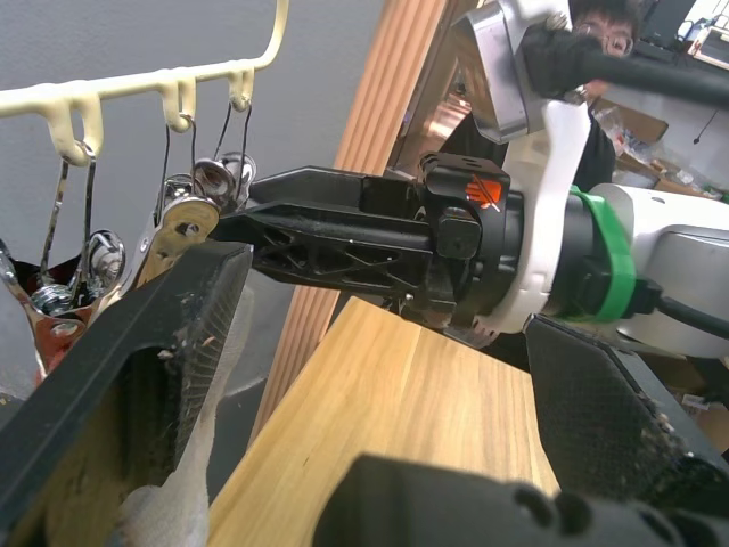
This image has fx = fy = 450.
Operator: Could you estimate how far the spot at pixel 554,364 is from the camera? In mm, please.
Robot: Roughly 92 mm
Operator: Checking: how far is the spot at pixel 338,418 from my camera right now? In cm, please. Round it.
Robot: Roughly 38 cm
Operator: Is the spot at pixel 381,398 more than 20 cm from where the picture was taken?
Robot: Yes
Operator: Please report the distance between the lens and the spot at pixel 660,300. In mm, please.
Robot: Roughly 139 mm
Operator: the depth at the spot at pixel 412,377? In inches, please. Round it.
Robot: Roughly 17 in
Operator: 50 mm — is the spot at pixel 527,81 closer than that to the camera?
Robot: No
